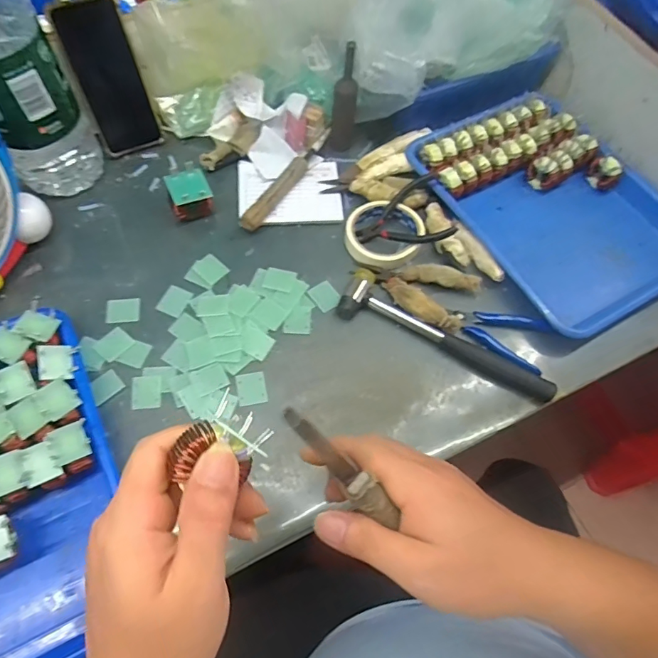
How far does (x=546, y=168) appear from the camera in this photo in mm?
617

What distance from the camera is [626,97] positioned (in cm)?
63.1

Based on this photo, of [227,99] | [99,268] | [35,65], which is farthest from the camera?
[227,99]

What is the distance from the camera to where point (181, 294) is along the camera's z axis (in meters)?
0.540

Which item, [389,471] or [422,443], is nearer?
[389,471]

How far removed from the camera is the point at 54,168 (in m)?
0.590

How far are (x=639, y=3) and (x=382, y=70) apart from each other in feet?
1.220

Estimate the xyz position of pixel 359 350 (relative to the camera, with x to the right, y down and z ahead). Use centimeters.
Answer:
(3.4, 2.4, 52.1)

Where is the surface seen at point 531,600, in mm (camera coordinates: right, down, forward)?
(108, 145, 247)

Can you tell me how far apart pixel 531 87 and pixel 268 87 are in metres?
0.370

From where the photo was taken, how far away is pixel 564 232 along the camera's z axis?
24.48 inches

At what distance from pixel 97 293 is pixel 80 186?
170 mm

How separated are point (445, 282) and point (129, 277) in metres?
0.374

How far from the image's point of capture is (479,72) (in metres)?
0.629

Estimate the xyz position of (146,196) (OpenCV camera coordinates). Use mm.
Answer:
(-236, -170, 601)

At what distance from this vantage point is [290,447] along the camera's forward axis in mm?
468

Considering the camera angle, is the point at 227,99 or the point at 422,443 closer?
the point at 422,443

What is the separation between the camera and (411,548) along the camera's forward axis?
0.851ft

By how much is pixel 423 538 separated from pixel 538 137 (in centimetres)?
57.9

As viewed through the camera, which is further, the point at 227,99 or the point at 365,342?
the point at 227,99

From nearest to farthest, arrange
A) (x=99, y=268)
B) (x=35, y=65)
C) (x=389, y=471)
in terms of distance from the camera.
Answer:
(x=389, y=471), (x=35, y=65), (x=99, y=268)

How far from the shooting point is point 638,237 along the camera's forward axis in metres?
0.625

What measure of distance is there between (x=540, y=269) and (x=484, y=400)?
192mm
